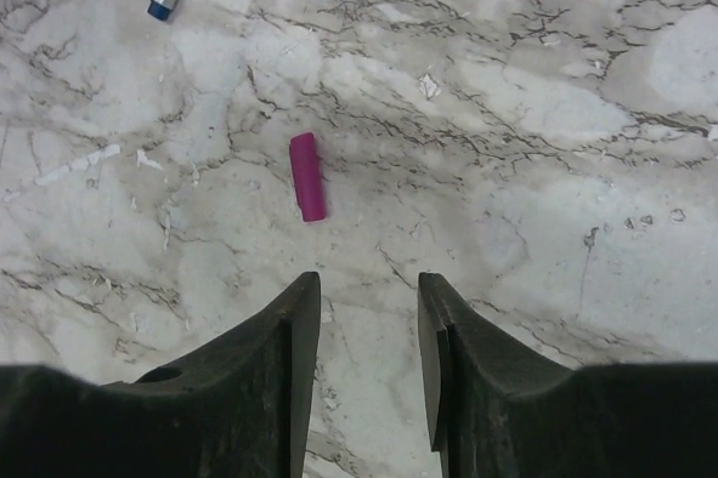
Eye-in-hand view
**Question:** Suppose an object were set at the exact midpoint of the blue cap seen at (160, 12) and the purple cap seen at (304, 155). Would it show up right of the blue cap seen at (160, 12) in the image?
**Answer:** yes

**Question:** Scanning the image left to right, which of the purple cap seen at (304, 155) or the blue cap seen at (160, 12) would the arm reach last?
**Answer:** the purple cap

